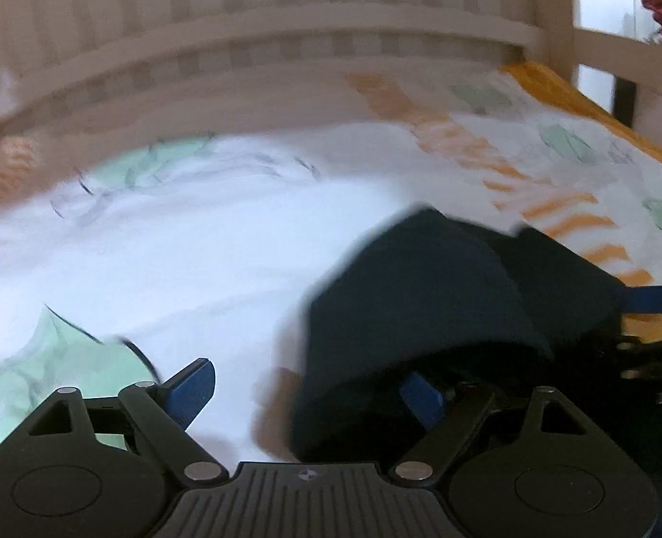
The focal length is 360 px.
### How far away does pixel [573, 205] sit from the point where this was shot?
A. 291 millimeters
B. 176 millimeters
A.

### Work out which of pixel [455, 463] and pixel [485, 29] is closer to the camera.
A. pixel [485, 29]
B. pixel [455, 463]
B.

### the depth at pixel [268, 112]?
A. 552 millimeters
B. 304 millimeters
C. 1002 millimeters
A.

### Depth to pixel [330, 17], please.
A. 1242 millimeters
B. 368 millimeters
C. 2282 millimeters
D. 676 millimeters
D.

### Which is closest to the camera between pixel [273, 16] and pixel [95, 378]?
A. pixel [95, 378]
B. pixel [273, 16]
A.

